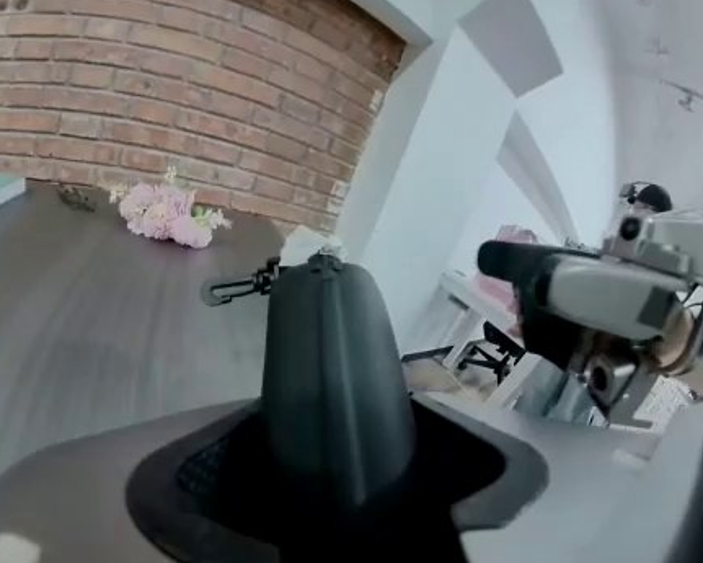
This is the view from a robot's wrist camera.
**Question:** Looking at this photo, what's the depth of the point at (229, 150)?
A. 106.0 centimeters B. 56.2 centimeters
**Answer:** B.

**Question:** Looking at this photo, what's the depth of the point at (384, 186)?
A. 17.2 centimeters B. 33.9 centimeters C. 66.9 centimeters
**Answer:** C.

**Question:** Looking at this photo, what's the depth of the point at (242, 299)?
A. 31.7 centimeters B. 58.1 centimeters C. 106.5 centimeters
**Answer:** A.

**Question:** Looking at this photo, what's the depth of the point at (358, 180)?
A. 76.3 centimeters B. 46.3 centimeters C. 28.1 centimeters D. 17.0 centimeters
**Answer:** A.

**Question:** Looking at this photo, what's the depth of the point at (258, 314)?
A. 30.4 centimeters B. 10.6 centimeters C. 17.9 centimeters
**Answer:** A.

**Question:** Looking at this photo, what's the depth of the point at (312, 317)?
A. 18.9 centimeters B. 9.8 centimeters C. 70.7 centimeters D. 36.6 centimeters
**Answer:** B.

